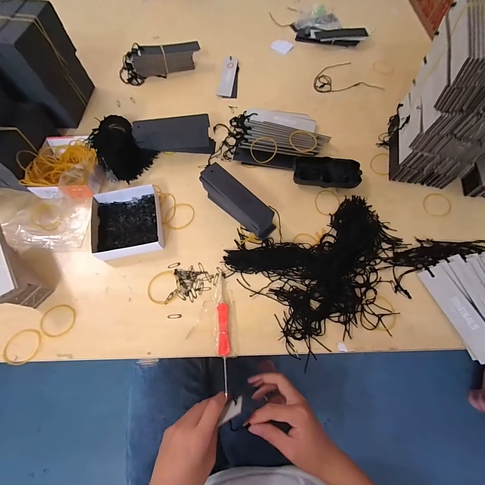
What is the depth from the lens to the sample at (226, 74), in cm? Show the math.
Edge pixels: (231, 56), (225, 98)
Real size across the line of sight ~ 9.2 cm
Size in the image = sqrt((231 - 225)**2 + (98 - 56)**2) = 42 px
Focal length ~ 240 px
Depth = focal length * real size / size in the image = 240 * 9.2 / 42 = 52.6 cm
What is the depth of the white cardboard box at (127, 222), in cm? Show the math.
Edge pixels: (127, 188), (127, 256)
Real size across the line of sight ~ 10.7 cm
Size in the image = 256 - 188 = 68 px
Depth = focal length * real size / size in the image = 240 * 10.7 / 68 = 37.8 cm
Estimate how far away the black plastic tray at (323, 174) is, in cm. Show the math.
Edge pixels: (293, 171), (362, 173)
Real size across the line of sight ~ 11.7 cm
Size in the image = sqrt((362 - 293)**2 + (173 - 171)**2) = 69 px
Depth = focal length * real size / size in the image = 240 * 11.7 / 69 = 40.7 cm
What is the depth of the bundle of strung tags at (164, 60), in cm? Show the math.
Edge pixels: (119, 69), (195, 67)
Real size across the line of sight ~ 16.2 cm
Size in the image = sqrt((195 - 119)**2 + (69 - 67)**2) = 76 px
Depth = focal length * real size / size in the image = 240 * 16.2 / 76 = 51.2 cm
